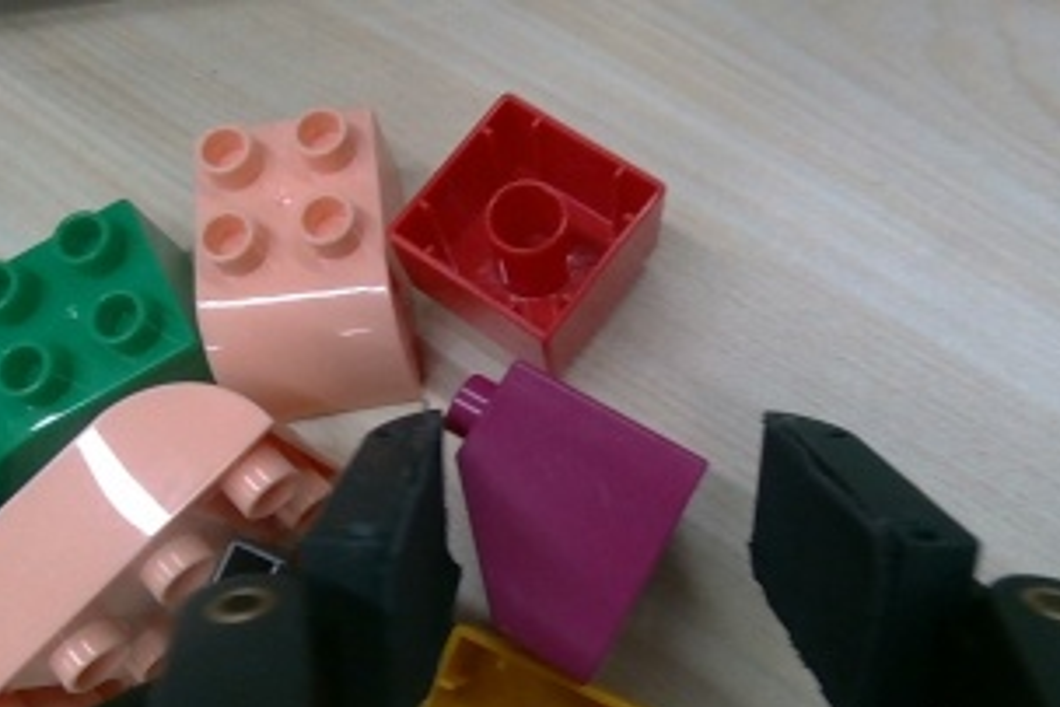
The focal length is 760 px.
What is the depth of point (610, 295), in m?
0.129
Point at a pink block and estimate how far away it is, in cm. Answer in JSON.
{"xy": [306, 306], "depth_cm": 12.0}
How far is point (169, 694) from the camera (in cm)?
5.5
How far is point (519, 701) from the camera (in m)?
0.112
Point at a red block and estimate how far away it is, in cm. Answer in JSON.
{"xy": [530, 222], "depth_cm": 12.9}
